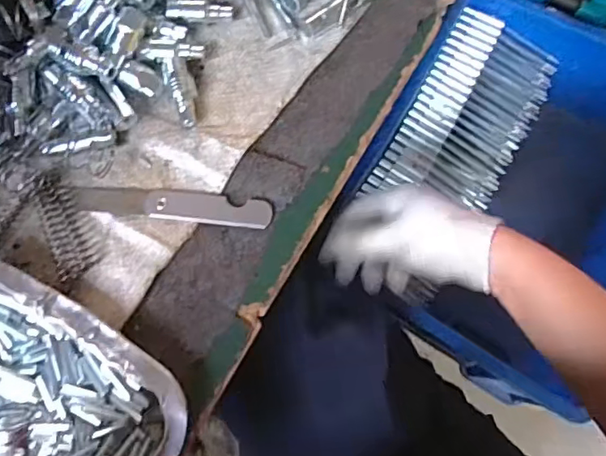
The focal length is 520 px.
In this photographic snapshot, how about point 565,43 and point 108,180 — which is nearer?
point 108,180

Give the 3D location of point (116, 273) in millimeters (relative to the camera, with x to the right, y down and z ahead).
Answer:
(-129, 32, 352)

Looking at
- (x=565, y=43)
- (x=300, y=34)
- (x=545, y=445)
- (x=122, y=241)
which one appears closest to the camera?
(x=122, y=241)

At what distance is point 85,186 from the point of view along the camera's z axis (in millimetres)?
364

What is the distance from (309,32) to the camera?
404 millimetres

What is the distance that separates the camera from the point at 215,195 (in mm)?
372

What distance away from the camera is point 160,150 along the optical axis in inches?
14.64

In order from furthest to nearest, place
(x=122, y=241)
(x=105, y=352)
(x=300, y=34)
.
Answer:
(x=300, y=34) → (x=122, y=241) → (x=105, y=352)

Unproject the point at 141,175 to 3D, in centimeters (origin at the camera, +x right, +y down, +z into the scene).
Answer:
(-11.9, -3.8, 37.0)

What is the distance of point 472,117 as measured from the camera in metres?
0.648

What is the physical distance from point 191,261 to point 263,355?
141mm

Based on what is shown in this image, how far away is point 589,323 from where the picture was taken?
14.72 inches

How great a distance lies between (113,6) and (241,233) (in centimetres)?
18.9

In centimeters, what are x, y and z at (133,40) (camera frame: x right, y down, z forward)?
(-12.5, -13.8, 35.9)

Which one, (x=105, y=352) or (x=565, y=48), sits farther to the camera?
(x=565, y=48)

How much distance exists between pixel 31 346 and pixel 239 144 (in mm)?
195

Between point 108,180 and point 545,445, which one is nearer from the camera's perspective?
point 108,180

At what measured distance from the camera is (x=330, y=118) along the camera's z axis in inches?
15.62

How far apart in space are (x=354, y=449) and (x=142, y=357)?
0.663 feet

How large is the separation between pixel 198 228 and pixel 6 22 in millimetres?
195

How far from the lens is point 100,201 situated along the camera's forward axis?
1.174ft

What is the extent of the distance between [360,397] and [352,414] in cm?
1.4

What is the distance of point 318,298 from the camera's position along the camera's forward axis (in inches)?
17.74
